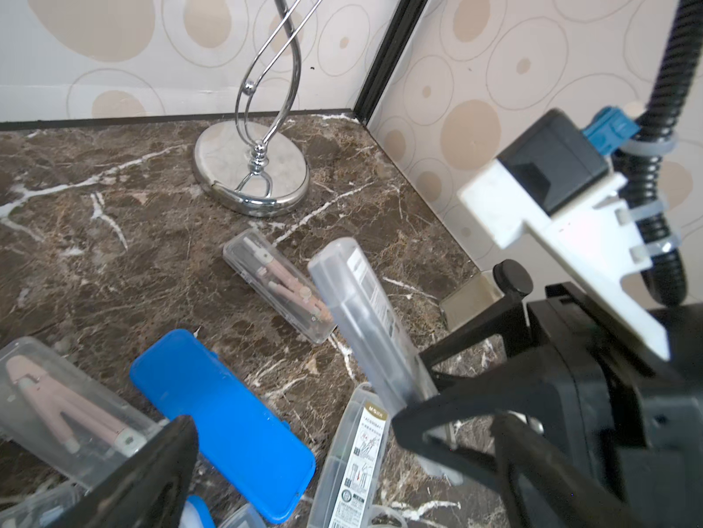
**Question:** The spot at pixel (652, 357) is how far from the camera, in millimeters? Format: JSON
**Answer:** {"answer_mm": 103}

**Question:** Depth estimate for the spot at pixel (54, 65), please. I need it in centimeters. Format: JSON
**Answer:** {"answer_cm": 30}

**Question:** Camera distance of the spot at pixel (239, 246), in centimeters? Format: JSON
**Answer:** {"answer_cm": 31}

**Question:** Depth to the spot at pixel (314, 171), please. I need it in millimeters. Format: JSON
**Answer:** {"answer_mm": 439}

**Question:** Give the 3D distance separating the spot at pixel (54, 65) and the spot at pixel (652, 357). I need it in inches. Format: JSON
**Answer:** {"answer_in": 20}

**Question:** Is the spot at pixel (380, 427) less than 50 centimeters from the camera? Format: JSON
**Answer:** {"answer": true}

